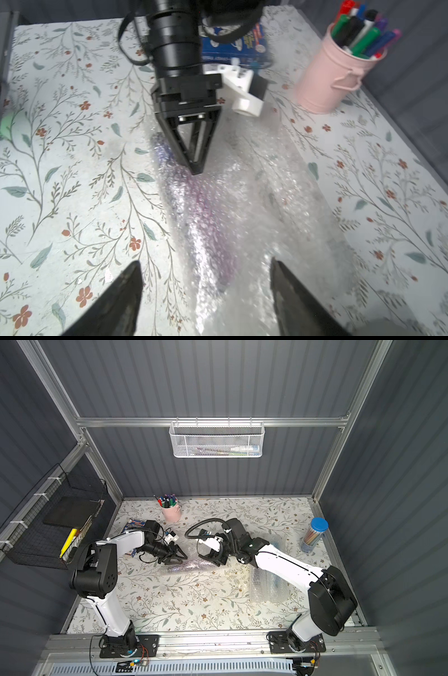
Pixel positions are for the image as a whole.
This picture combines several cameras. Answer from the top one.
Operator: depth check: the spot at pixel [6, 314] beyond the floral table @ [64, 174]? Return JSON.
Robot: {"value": false}
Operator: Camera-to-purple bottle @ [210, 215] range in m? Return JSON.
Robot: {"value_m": 0.279}
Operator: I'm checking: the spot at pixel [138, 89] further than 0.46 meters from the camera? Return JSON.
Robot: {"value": false}
